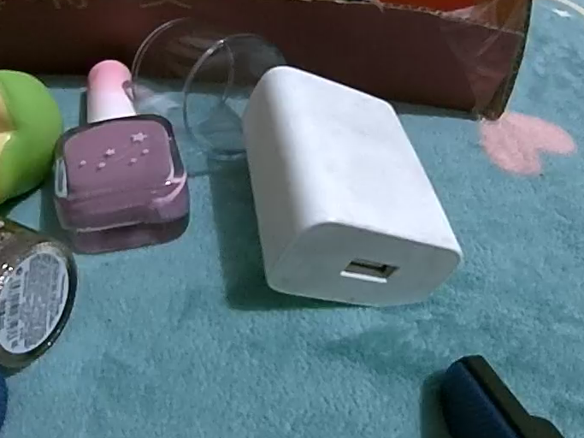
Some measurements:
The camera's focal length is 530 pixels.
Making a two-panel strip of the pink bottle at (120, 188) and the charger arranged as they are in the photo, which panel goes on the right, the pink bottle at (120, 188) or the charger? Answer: the charger
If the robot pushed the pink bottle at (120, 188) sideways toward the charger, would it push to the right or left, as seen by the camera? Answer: right
